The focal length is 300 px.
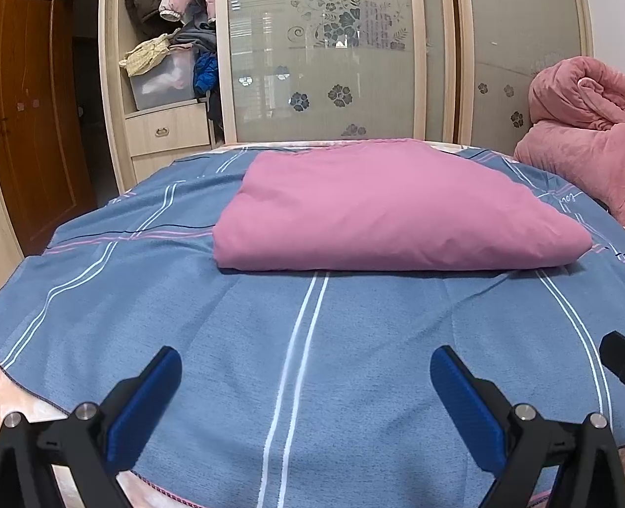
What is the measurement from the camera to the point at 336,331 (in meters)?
0.241

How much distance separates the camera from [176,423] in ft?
0.536

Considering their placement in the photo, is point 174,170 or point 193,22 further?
point 193,22

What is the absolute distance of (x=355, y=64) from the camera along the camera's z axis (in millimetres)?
1009

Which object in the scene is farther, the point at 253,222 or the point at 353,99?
the point at 353,99

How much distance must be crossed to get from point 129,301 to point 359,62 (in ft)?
3.762

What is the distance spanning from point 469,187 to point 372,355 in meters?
0.261

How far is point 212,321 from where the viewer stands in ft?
0.817

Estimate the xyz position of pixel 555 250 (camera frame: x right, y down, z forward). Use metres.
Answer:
(0.320, -0.008, 0.306)

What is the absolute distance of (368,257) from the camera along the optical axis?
1.002 feet

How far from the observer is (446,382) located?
94 mm

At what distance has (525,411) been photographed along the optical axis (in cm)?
6.2

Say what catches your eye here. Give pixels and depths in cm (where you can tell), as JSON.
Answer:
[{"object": "blue striped cloth", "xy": [304, 343], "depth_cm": 22.9}, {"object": "rolled pink quilt", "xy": [601, 145]}, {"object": "brown door", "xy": [28, 111]}, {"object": "pink garment", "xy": [383, 210], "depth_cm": 30.6}, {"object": "wardrobe", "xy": [329, 47], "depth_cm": 97.6}]

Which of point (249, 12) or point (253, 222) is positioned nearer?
point (253, 222)

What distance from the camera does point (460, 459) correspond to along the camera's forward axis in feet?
0.471

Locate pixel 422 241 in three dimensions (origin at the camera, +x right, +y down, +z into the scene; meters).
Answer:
(0.114, -0.014, 0.300)

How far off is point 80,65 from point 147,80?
1606mm

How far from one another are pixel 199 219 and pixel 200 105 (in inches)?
37.67
